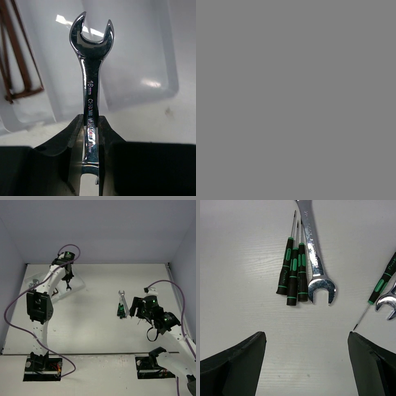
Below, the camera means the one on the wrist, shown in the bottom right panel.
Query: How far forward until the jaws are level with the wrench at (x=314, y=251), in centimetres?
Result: 18.9 centimetres
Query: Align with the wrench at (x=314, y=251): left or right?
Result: Right
